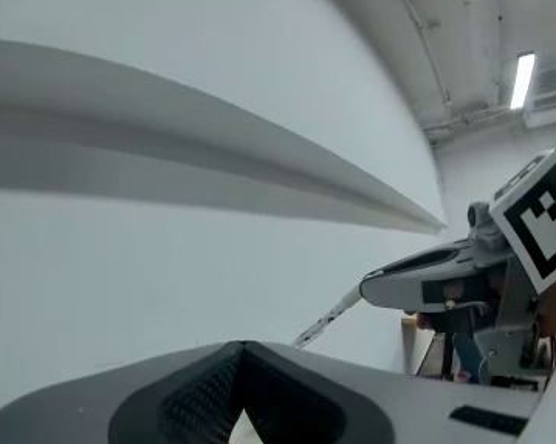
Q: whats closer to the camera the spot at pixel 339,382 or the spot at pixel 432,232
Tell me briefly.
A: The spot at pixel 339,382 is closer.
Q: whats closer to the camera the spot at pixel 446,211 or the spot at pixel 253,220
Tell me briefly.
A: The spot at pixel 253,220 is closer.
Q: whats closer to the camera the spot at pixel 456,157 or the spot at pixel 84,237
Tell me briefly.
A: The spot at pixel 84,237 is closer.
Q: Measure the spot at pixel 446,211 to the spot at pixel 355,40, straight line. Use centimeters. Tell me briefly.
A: My estimate is 351 cm.
